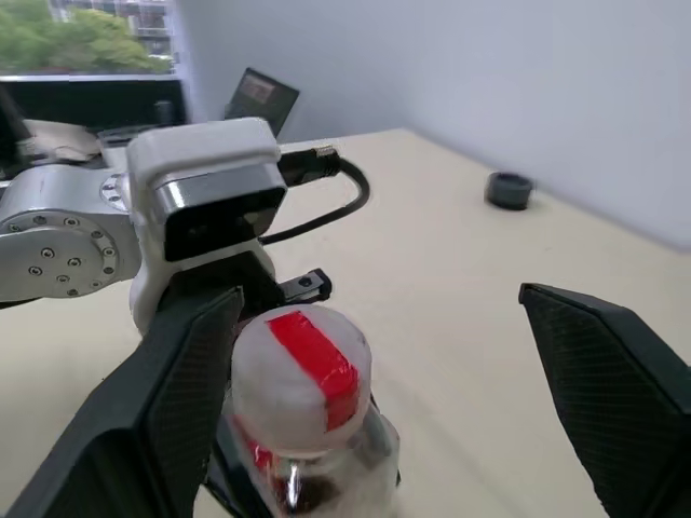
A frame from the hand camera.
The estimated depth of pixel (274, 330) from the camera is 5.0 inches.
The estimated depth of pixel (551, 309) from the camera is 3.6 inches.
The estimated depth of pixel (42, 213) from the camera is 7.8 inches.
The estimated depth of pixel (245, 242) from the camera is 6.9 inches.
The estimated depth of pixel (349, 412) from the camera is 4.8 inches.
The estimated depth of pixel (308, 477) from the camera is 5.2 inches.
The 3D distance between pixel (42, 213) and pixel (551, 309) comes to 8.5 inches.
